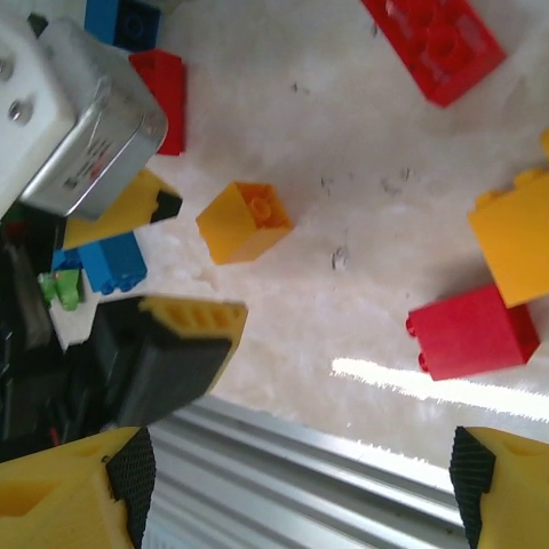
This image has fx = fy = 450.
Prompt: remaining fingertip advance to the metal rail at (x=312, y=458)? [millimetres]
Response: 132 mm

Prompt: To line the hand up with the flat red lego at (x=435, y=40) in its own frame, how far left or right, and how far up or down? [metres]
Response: 0.053 m to the right / 0.081 m up

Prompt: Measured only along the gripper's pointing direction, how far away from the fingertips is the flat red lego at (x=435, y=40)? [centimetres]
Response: 13.2 cm

